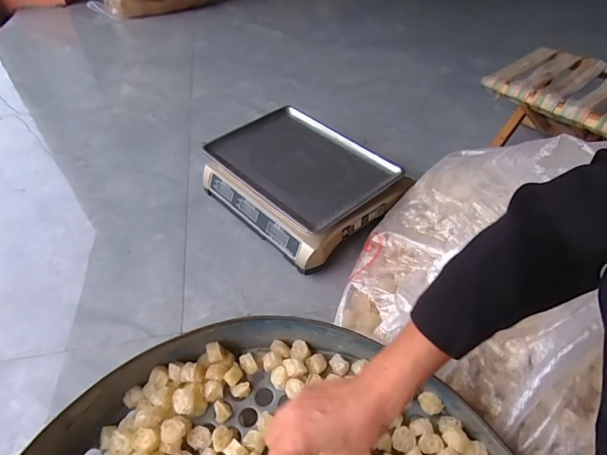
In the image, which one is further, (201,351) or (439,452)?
(201,351)

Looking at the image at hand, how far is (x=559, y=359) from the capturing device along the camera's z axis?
40.7cm

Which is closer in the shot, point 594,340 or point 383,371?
point 383,371

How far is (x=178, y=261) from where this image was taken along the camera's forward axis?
725 millimetres

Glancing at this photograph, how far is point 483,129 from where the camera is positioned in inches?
40.77

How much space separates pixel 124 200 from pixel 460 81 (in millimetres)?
1018

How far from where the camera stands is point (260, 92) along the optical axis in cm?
118.8

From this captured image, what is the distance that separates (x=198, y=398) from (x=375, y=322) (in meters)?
0.271

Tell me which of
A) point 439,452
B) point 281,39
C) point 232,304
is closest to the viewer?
point 439,452

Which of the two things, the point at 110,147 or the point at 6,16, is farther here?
the point at 6,16

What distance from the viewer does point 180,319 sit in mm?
640

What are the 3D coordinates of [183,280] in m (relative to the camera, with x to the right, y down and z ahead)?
(-0.210, 0.093, 0.693)

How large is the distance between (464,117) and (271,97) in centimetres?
54.9

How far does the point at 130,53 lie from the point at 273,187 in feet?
3.754

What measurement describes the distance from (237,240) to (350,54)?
95.4 cm

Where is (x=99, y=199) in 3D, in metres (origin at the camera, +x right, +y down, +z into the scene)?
(-0.443, -0.060, 0.856)

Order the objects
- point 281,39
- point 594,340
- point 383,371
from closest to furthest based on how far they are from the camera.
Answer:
point 383,371
point 594,340
point 281,39

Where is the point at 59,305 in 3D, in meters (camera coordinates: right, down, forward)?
(-0.409, 0.131, 0.662)

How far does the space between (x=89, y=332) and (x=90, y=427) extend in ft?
0.599

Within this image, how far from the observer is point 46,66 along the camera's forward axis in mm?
1423

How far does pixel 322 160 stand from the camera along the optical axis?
0.764 metres

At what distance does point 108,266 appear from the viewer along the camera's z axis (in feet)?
2.351

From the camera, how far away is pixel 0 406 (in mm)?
548
